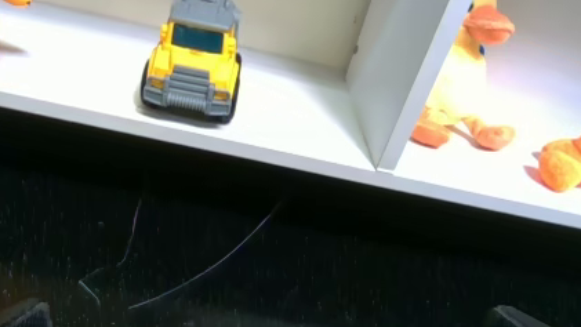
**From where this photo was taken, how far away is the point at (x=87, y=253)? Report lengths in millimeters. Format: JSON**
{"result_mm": 292}

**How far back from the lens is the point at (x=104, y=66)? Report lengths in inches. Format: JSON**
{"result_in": 13.4}

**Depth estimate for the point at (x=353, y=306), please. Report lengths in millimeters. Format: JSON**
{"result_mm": 318}

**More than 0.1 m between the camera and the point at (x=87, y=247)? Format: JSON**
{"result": true}

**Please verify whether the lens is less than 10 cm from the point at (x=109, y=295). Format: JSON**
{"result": false}

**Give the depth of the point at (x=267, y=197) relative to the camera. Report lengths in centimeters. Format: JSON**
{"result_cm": 40.7}

